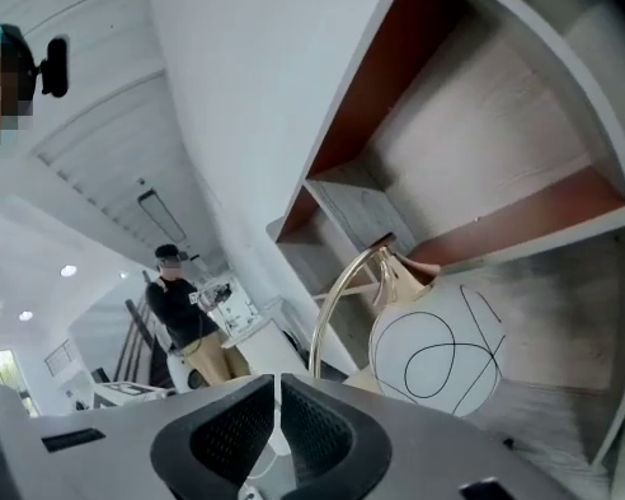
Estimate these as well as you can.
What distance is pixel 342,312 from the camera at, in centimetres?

59.9 cm.

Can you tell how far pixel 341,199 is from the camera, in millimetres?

Depth: 329 mm.

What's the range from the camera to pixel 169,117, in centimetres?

131.1 cm.

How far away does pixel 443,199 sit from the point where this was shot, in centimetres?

Looks like 28.3 cm.

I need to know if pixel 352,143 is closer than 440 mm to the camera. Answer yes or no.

Yes.

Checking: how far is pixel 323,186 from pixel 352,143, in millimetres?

I'd say 87 mm.

